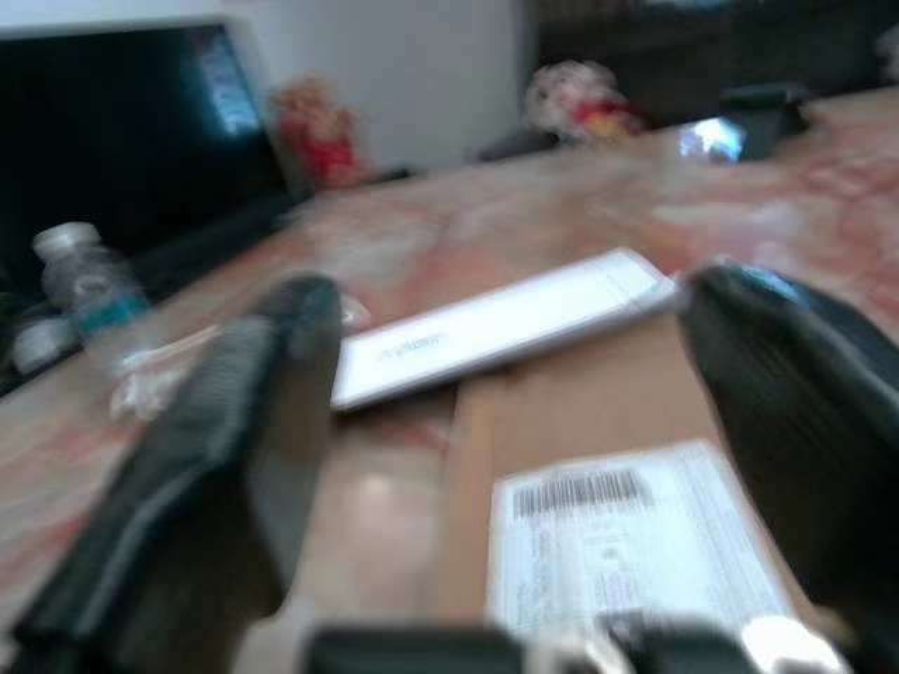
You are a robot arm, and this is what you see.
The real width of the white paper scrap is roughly 9.1 cm.
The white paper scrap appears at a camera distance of 19.8 cm.
